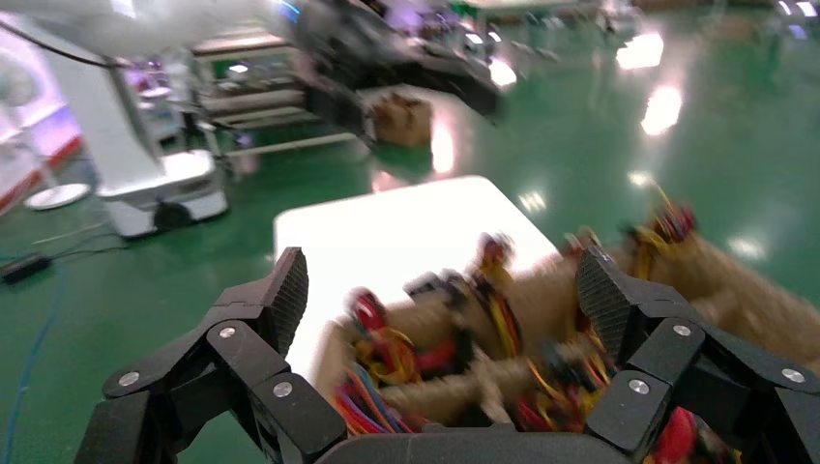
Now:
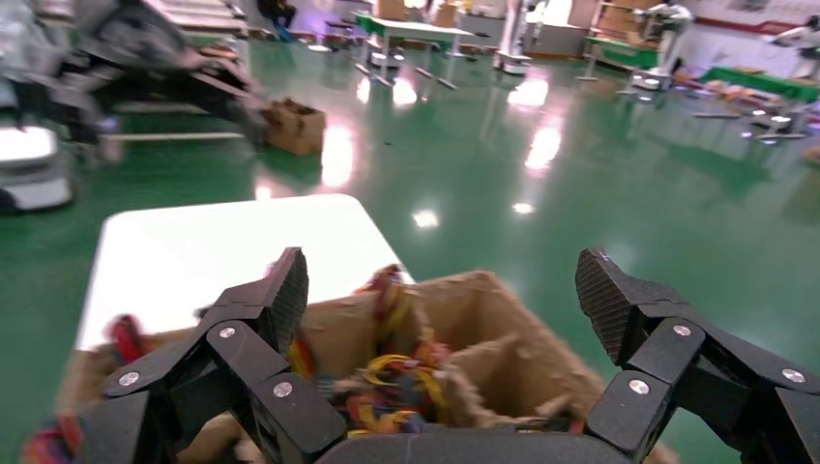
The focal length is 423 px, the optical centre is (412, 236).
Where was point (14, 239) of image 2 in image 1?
[191, 245]
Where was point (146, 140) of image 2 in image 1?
[277, 150]
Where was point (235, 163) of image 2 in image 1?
[353, 161]
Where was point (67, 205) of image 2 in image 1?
[225, 213]
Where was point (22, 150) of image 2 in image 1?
[191, 169]
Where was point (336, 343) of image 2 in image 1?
[536, 313]
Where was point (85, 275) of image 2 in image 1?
[247, 272]
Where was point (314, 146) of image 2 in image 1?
[424, 136]
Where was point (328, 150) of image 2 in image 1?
[436, 138]
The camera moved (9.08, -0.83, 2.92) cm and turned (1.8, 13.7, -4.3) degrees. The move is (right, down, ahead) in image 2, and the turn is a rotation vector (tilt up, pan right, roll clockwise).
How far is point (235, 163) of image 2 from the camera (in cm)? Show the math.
Same point in image 1: (353, 161)
Lens distortion: small
Corrected for the turn = (353, 161) rotated by (-1.8, -13.7, 4.3) degrees = (251, 162)
Disparity in x = 251 − 235 = 16 px
Pixels from centre = 251 − 412 = -161 px
Depth = (focal length × move right − pixels from centre × move ahead) / disparity = (423 × 9.08 − (-161) × 2.92) / 16 = (3840.84 − (-470.12)) / 16 = 4310.96 / 16 = 269.4 cm
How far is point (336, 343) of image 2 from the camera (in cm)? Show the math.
Same point in image 1: (536, 313)
Lens distortion: small
Corrected for the turn = (536, 313) rotated by (-1.8, -13.7, 4.3) degrees = (426, 329)
Disparity in x = 426 − 336 = 90 px
Pixels from centre = 426 − 412 = 14 px
Depth = (focal length × move right − pixels from centre × move ahead) / disparity = (423 × 9.08 − 14 × 2.92) / 90 = (3840.84 − 40.88) / 90 = 3799.96 / 90 = 42.2 cm
